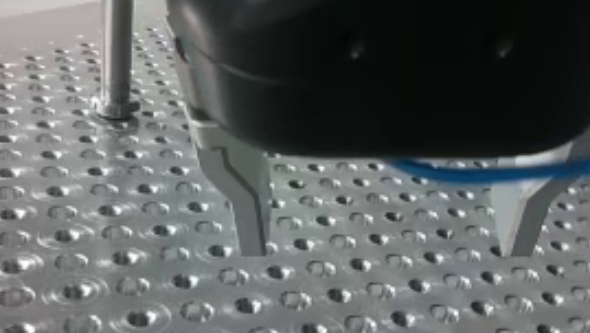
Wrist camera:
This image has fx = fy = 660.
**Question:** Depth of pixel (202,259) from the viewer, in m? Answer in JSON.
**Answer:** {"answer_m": 0.200}

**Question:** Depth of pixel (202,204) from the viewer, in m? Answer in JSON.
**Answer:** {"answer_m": 0.232}

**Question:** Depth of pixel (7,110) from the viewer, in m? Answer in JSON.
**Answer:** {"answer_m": 0.280}

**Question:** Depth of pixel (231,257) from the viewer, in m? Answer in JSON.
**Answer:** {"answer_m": 0.203}

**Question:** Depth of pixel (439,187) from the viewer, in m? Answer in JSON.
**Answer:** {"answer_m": 0.276}

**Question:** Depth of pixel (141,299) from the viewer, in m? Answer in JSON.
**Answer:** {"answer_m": 0.179}

